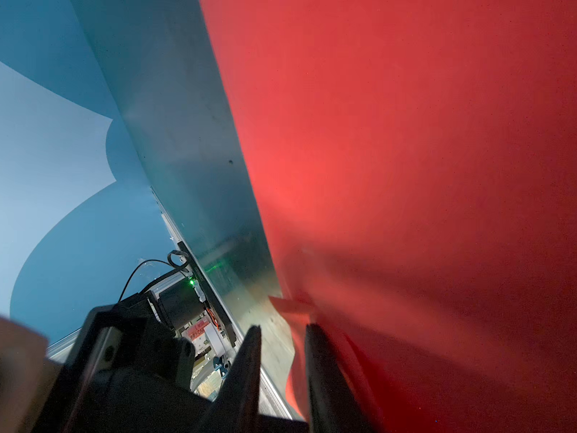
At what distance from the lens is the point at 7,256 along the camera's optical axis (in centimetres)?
47.5

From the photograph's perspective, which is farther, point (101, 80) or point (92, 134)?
point (92, 134)

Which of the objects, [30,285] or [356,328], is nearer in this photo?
[356,328]

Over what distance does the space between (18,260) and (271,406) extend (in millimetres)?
581

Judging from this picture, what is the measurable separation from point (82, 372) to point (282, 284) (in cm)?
8.7

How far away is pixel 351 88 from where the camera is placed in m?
0.04

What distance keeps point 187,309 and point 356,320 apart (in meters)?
0.38

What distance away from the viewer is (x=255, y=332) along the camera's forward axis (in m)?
0.09

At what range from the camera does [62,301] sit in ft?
1.94

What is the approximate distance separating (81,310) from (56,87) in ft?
1.68

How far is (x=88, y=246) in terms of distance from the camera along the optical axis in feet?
1.85

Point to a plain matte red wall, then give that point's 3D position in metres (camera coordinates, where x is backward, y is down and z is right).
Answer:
(420, 188), at (-0.037, -0.004, 0.020)

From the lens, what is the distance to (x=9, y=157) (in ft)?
1.34

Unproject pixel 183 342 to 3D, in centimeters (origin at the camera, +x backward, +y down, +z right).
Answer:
(-15.4, 7.3, -6.6)

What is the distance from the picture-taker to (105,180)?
51.8 cm

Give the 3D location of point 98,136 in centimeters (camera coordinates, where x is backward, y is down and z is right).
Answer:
(-47.1, -15.2, -38.6)

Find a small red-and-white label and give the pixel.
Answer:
[197, 334]

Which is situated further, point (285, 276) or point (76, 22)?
point (76, 22)

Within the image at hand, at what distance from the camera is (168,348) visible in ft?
0.48
